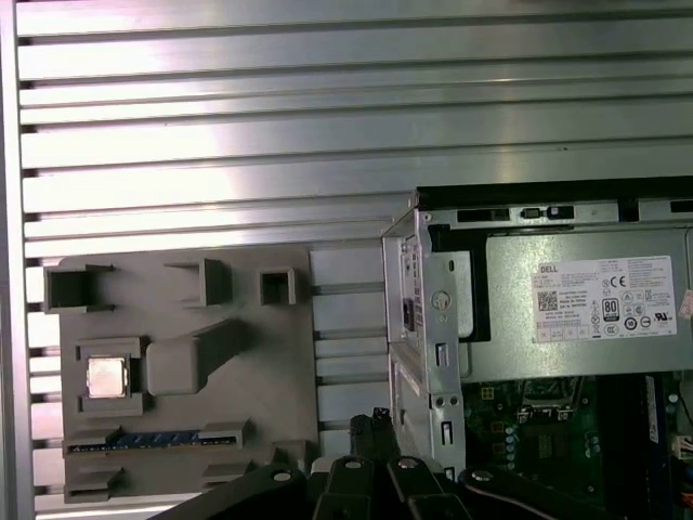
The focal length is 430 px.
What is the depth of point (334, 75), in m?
0.39
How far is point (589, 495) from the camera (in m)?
0.36
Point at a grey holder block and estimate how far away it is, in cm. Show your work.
Pixel: (181, 363)
Edge pixels: (187, 335), (203, 387)
Apparent size = √((203 - 187)² + (387 - 335)²) = 54 px
Actual size ≈ 3.1 cm
Depth = focal length × actual size / apparent size = 430 × 3.1 / 54 = 24.7 cm
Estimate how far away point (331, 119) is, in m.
0.39
